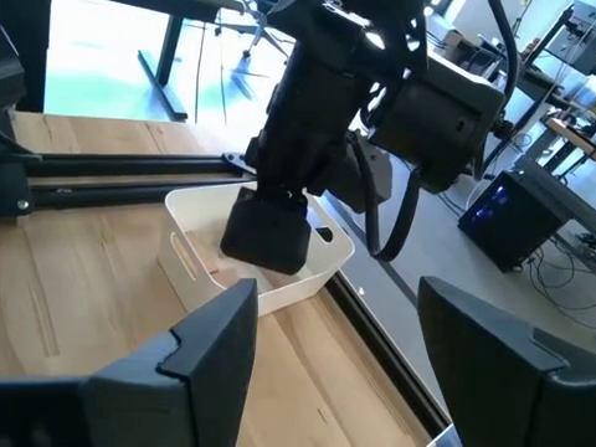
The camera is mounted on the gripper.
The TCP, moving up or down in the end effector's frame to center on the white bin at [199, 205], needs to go 9 centimetres down.
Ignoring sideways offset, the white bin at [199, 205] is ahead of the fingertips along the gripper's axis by 36 centimetres.
